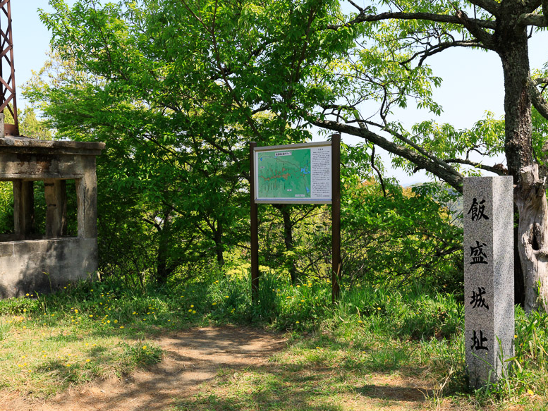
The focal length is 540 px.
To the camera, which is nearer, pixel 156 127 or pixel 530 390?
pixel 530 390

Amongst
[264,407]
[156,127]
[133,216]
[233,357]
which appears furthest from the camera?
[133,216]

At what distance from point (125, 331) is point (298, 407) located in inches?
121

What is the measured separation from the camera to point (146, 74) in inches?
384

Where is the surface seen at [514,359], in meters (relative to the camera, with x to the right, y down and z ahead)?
(2.00, 1.28, 4.58)

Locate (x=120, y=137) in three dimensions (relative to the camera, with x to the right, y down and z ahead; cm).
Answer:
(-293, -130, 1019)

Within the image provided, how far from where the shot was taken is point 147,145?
10.1 meters

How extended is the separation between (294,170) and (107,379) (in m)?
3.70

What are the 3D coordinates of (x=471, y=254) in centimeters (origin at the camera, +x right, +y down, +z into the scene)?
(169, 42, 471)

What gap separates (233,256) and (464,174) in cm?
515

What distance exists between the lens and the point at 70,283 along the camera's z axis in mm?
8587

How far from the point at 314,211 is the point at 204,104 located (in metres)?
3.24

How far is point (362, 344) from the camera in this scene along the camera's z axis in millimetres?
5935

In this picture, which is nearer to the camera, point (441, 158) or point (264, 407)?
point (264, 407)

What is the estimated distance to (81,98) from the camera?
10.4 meters

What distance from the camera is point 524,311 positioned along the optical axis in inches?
295

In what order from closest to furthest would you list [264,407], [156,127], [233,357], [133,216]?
[264,407], [233,357], [156,127], [133,216]

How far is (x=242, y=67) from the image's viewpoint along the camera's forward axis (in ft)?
31.6

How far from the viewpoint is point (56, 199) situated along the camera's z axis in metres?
9.45

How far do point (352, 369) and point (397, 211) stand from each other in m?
5.33

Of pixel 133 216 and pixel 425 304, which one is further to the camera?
pixel 133 216

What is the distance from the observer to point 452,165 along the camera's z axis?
38.1 ft

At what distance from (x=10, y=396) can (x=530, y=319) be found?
5285mm
